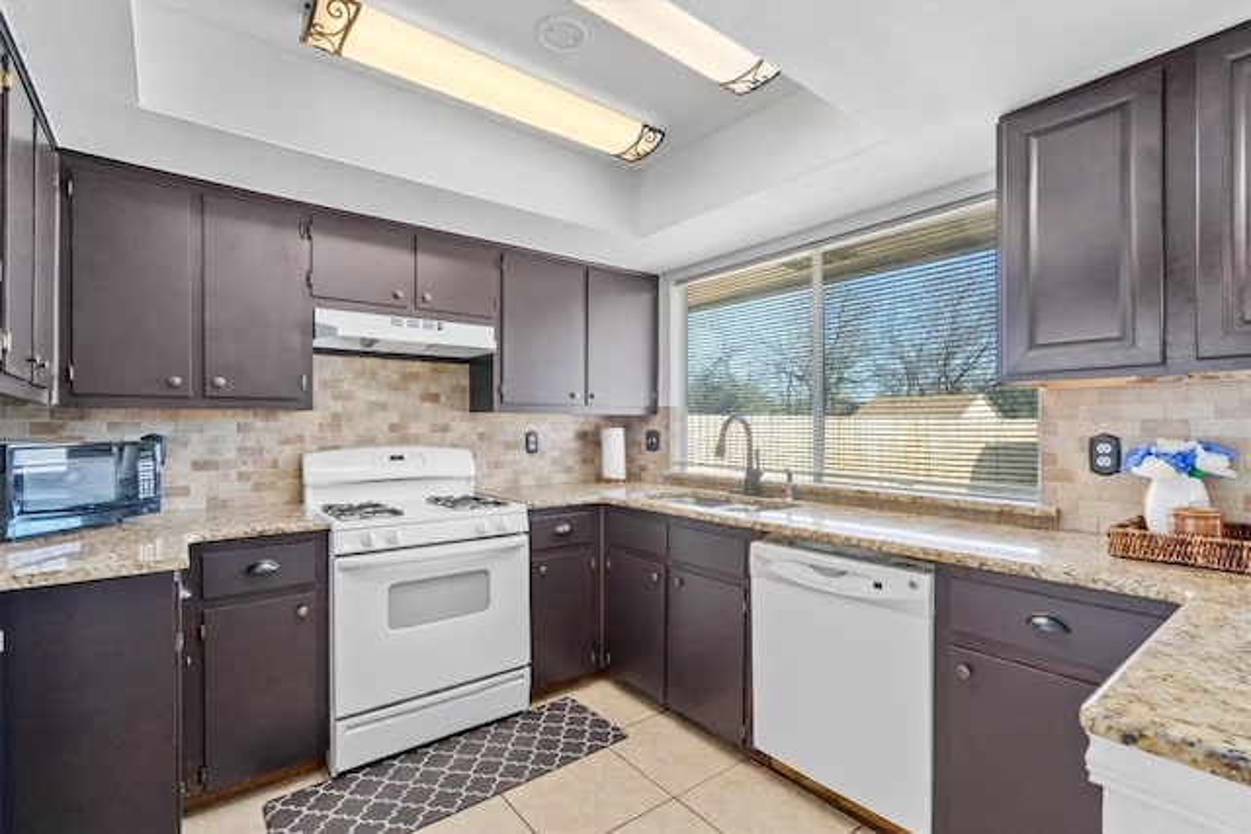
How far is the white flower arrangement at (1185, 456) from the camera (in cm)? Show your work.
Edges: (1122, 458), (1234, 458)
Actual span ≈ 30.3 cm
Apparent span = 1234 − 1122 = 112 px
Focal length ≈ 610 px
Depth = focal length × actual span / apparent span = 610 × 30.3 / 112 = 165.0 cm
